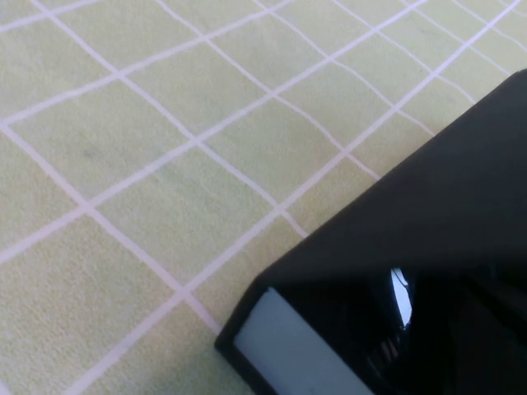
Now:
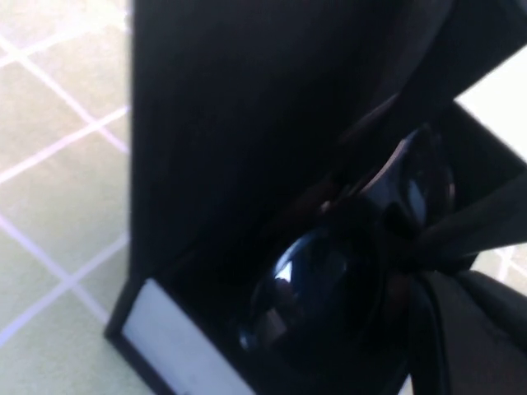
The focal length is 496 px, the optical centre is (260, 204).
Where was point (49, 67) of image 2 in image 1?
[150, 86]
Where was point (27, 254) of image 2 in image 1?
[142, 264]
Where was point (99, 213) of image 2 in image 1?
[205, 225]
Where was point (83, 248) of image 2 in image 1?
[193, 260]
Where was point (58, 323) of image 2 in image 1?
[174, 334]
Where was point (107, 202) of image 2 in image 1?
[212, 215]
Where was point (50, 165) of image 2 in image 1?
[157, 179]
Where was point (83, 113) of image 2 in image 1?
[184, 128]
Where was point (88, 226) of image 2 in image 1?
[196, 238]
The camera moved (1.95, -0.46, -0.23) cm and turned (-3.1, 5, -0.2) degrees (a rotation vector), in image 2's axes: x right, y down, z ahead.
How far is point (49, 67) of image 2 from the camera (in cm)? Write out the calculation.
Same point in image 1: (150, 86)
Lens distortion: small
Without the rotation = (150, 86) rotated by (3.1, -5, 0.2) degrees = (102, 54)
Shift in x = 102 - 49 = 53 px
Pixels from centre = 102 - 260 = -158 px
Depth = (focal length * move right - pixels from centre * move ahead) / shift = (496 * 1.95 - (-158) * (-0.23)) / 53 = (967.2 - 36.34) / 53 = 930.86 / 53 = 17.6 cm
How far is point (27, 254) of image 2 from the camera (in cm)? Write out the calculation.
Same point in image 1: (142, 264)
Lens distortion: small
Without the rotation = (142, 264) rotated by (3.1, -5, 0.2) degrees = (96, 238)
Shift in x = 96 - 27 = 69 px
Pixels from centre = 96 - 260 = -164 px
Depth = (focal length * move right - pixels from centre * move ahead) / shift = (496 * 1.95 - (-164) * (-0.23)) / 69 = (967.2 - 37.72) / 69 = 929.48 / 69 = 13.5 cm
